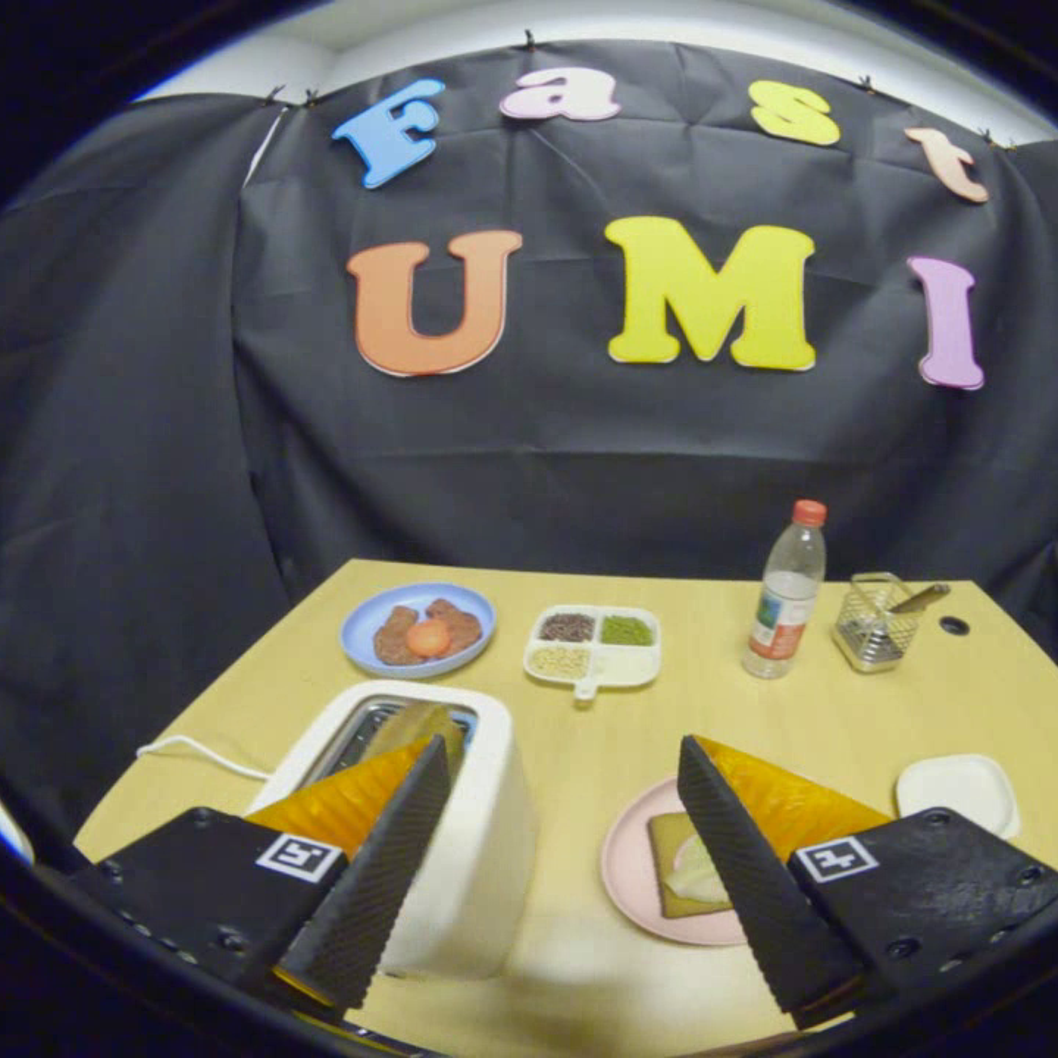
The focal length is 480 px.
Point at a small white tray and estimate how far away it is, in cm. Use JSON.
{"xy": [619, 666], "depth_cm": 51.1}
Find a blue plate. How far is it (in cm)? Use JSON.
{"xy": [410, 597], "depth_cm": 63.6}
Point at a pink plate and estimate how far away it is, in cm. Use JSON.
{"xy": [632, 883], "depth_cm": 25.1}
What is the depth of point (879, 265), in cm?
58.7
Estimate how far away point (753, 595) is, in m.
0.699
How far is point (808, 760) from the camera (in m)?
0.378
